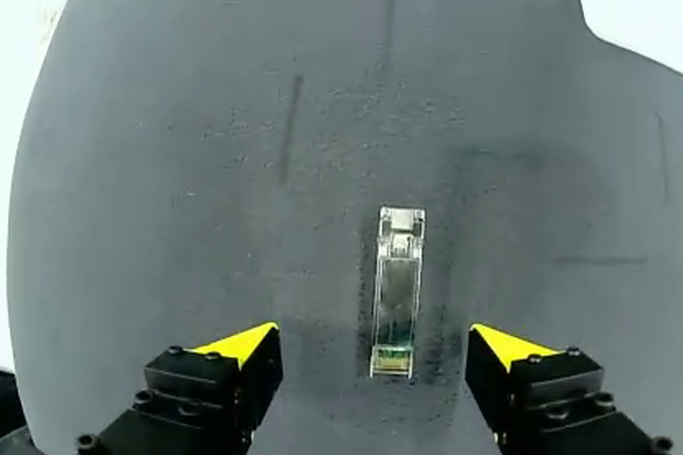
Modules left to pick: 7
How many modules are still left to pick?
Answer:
There are 7 modules left to pick.
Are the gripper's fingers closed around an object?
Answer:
No, they are open.
How far does the camera sit from the optical module at pixel x=396, y=295? Measure in mm.
Answer:
The optical module at pixel x=396, y=295 sits about 113 millimeters away.
Determine the physical width of the optical module at pixel x=396, y=295. Measure in mm.
Answer:
I'd say 15 millimeters.
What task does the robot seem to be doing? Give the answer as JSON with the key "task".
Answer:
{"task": "picking up a small metallic module with a two-finger gripper"}
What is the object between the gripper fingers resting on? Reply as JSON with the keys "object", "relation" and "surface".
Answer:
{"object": "small metallic module", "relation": "on", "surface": "dark grey mat"}
